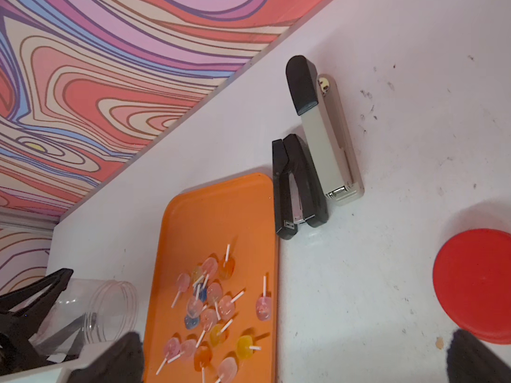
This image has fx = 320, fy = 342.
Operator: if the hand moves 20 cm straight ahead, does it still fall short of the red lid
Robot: No.
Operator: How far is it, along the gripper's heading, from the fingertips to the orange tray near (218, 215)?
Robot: Approx. 29.7 cm.
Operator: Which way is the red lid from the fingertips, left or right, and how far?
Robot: 13.0 cm to the right.
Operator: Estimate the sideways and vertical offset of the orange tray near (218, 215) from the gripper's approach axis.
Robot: 11.3 cm to the left, then 15.8 cm down.
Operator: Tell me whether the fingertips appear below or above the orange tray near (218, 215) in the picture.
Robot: Below.
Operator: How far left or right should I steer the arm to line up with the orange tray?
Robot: 11.3 cm to the left.
